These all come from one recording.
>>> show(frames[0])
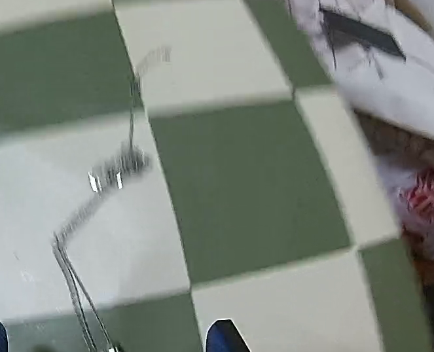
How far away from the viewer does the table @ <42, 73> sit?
184 mm

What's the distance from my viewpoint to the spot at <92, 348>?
133 mm

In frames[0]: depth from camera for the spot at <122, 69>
192 mm

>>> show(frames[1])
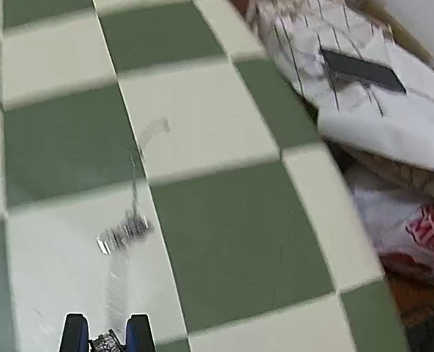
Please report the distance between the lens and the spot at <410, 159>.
514 mm

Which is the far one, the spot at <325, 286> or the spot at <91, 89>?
the spot at <91, 89>

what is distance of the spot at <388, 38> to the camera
744 mm

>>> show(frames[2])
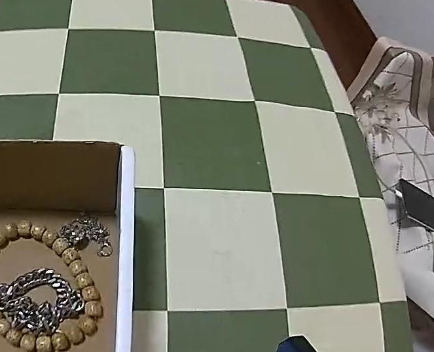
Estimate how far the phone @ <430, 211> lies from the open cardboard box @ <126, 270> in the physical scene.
648 mm

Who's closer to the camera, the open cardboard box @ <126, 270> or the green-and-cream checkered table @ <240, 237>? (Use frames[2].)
the open cardboard box

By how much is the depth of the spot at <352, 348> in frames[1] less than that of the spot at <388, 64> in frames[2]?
490 mm

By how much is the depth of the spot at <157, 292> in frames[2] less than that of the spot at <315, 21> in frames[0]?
390 mm

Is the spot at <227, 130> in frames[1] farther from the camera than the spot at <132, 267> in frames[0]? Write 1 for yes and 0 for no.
1

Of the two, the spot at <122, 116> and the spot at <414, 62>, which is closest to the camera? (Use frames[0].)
the spot at <122, 116>

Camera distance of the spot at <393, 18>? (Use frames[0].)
681 mm

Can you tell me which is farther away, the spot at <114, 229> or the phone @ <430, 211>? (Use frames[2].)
the phone @ <430, 211>

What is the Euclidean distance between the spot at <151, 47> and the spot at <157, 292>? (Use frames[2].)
206 mm

